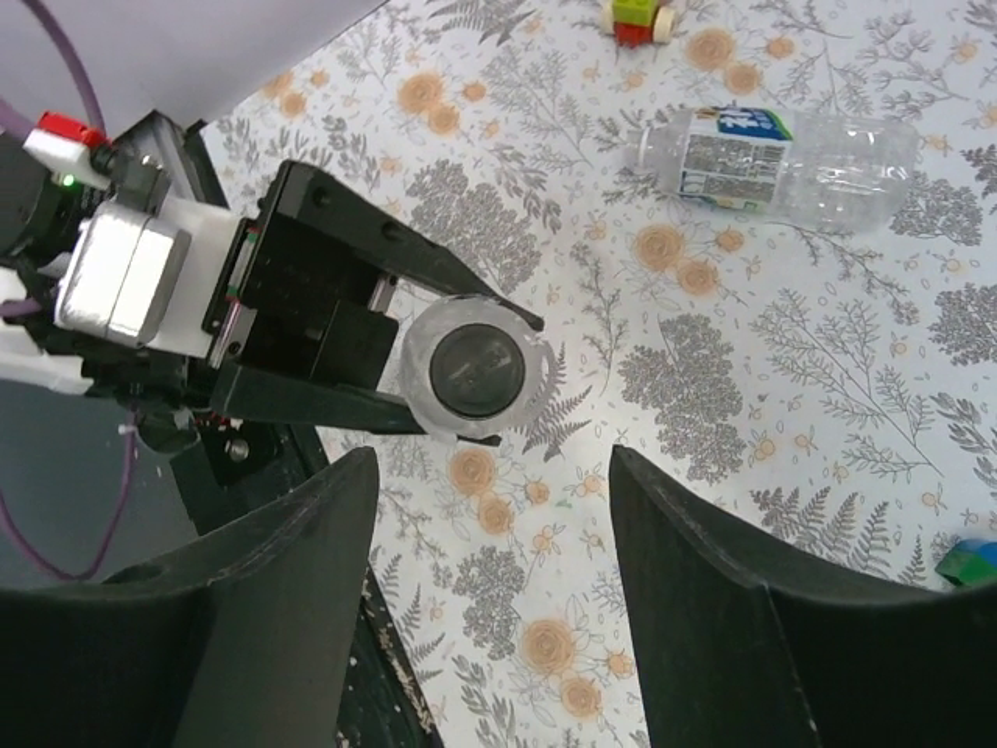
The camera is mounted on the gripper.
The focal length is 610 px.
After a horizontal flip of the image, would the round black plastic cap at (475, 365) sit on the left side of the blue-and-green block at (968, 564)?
no
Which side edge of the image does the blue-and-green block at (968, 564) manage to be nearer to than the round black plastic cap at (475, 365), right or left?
right
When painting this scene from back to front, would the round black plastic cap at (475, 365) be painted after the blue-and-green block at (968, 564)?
yes
